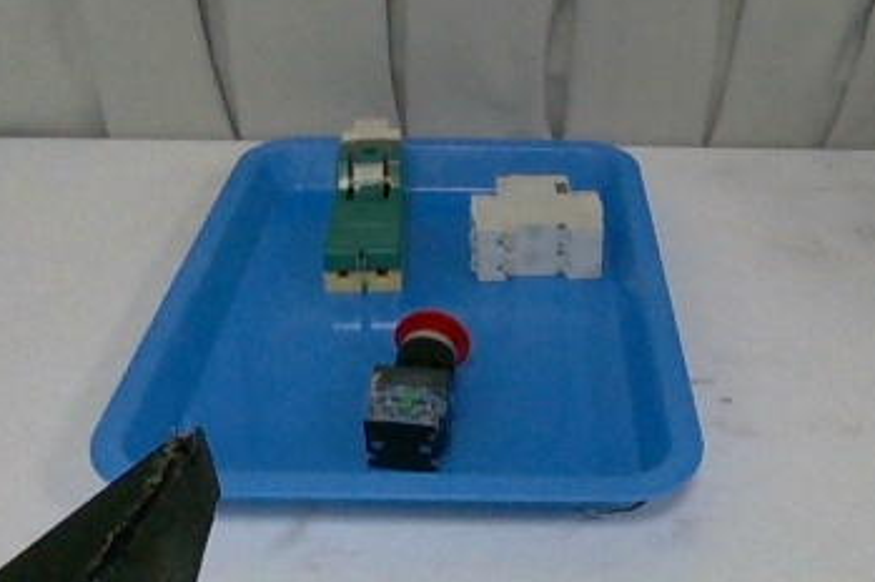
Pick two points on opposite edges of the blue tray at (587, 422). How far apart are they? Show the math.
Physical size ≈ 26.3 cm
Edge pixels: (156, 319), (675, 329)
Size in the image = √((675 - 156)² + (329 - 319)²) = 519 px
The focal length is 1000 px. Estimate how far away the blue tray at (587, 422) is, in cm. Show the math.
Distance from the camera = focal length × physical size / size in the image = 1000 × 26.3 / 519 = 50.7 cm
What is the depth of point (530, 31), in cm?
69.3
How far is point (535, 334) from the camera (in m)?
0.555
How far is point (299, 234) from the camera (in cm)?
63.6
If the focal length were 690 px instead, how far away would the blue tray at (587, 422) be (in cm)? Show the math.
Distance from the camera = focal length × physical size / size in the image = 690 × 26.3 / 519 = 35.0 cm
